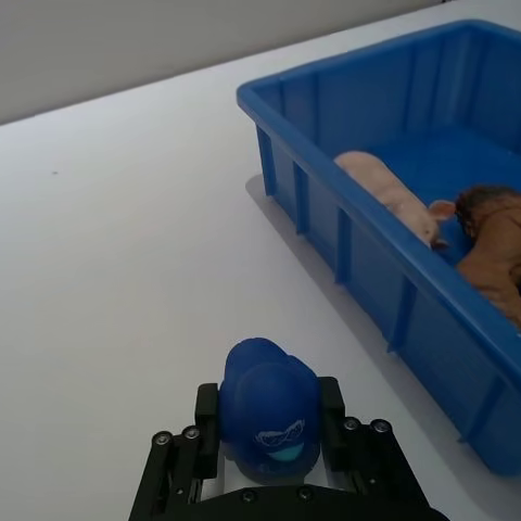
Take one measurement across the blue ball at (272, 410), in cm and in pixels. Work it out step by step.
Real size ≈ 3.7 cm
Opposite edges: (219, 410), (320, 410)
Size in pixels = 320 − 219 = 101 px
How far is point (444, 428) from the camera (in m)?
0.17
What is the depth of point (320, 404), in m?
0.16
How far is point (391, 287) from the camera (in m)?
0.17
